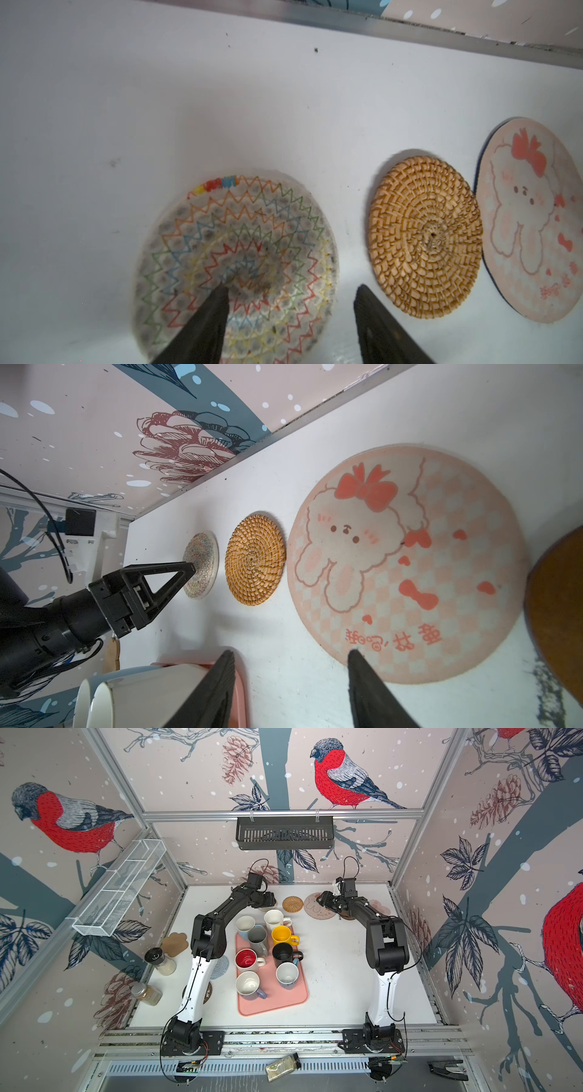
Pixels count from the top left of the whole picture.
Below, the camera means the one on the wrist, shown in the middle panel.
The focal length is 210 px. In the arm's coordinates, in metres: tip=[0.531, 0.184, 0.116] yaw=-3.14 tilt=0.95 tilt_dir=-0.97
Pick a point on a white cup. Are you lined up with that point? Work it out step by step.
White cup: at (151, 695)
Going straight down, the gripper lands at: (360, 634)
Offset right in the image ≈ -0.185 m
Offset up in the image ≈ -0.059 m
Image right, in the arm's axes = (cos(yaw), sin(yaw)) = (cos(-3.14), sin(-3.14)) = (-1.000, -0.002)
Image up, in the arm's axes = (-sin(yaw), cos(yaw)) = (0.002, -1.000)
Move = offset right × image right + offset up × image up = -0.185 × (-1.000, -0.002) + (-0.059) × (0.002, -1.000) = (0.185, 0.059) m
New position = tip + move = (0.531, 0.184) + (0.185, 0.059) = (0.716, 0.243) m
Length of the move = √(0.185² + 0.059²) = 0.194 m
Lined up (within 0.02 m)? 0.194 ≥ 0.02, so no
